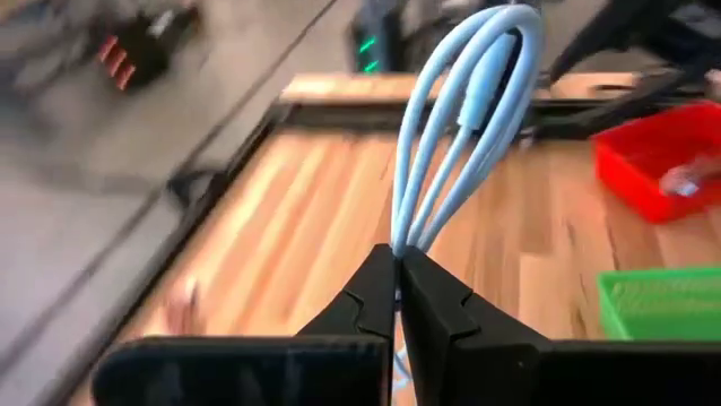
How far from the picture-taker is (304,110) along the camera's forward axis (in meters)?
0.689

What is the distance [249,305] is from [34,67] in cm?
424.3

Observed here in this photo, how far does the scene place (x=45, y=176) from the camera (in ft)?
8.698

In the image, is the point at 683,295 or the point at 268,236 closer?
the point at 683,295

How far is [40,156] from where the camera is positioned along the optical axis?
2.884 metres

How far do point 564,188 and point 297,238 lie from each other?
0.344 meters

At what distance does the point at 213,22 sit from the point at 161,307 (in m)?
4.993

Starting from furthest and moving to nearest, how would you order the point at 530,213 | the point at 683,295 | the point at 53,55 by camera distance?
1. the point at 53,55
2. the point at 530,213
3. the point at 683,295

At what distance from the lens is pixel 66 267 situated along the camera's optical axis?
1918mm

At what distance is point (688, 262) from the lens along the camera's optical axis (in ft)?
1.168

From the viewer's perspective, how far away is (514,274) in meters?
0.383

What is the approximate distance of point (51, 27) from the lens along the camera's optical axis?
3.293m

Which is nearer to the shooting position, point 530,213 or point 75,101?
point 530,213

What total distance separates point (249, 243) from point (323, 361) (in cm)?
47.3

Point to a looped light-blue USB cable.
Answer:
[468,106]

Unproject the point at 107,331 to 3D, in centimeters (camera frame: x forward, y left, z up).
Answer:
(40.6, 28.3, -14.4)

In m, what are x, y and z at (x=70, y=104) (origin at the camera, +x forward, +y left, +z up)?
(3.514, 2.793, 0.948)

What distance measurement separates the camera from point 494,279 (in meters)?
0.381
